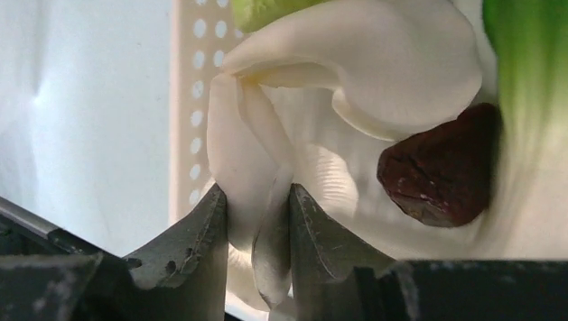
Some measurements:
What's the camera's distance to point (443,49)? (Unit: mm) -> Close to 160 mm.
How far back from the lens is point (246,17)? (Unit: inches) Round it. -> 6 in from the camera.
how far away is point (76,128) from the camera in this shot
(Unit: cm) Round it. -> Somewhere near 37 cm.
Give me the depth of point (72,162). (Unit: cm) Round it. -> 38 cm or so.
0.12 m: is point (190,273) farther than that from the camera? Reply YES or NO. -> NO
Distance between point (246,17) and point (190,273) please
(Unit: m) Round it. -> Roughly 0.12 m.
